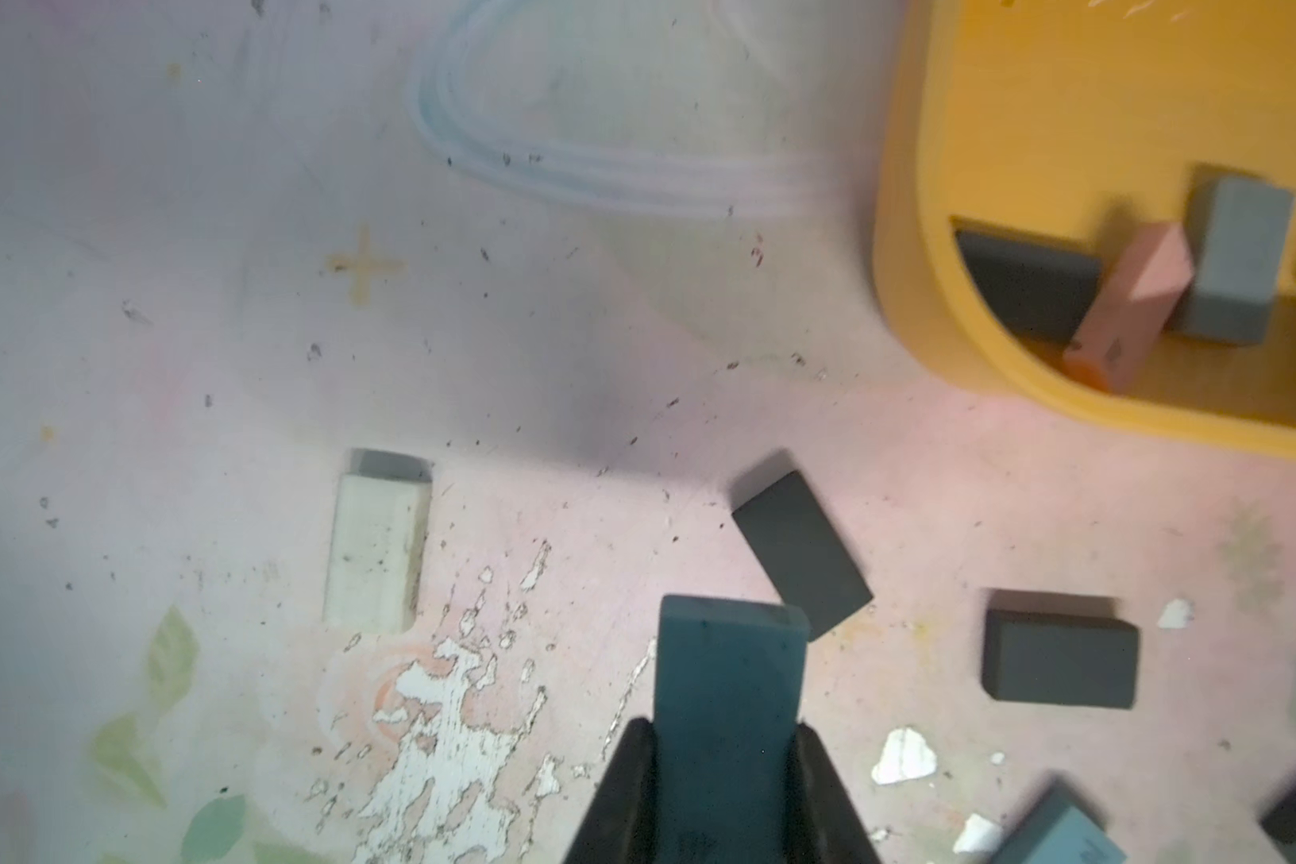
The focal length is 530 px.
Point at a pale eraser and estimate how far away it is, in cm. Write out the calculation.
Pixel: (384, 508)
Edges: (331, 549), (421, 560)
Apparent span = sqrt((421 - 331)^2 + (560 - 549)^2) = 91 px
True span: about 2.7 cm
Depth = focal length * true span / apparent span = 530 * 2.7 / 91 = 15.7 cm
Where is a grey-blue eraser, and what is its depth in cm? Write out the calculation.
Pixel: (728, 643)
Edges: (654, 728), (791, 740)
Apparent span = sqrt((791 - 654)^2 + (740 - 728)^2) = 138 px
True span: about 2.1 cm
Depth = focal length * true span / apparent span = 530 * 2.1 / 138 = 8.1 cm
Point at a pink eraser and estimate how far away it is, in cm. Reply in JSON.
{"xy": [1125, 319], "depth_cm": 15.2}
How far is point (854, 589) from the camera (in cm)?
16.4
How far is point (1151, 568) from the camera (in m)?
0.175
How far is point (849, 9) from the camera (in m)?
0.170
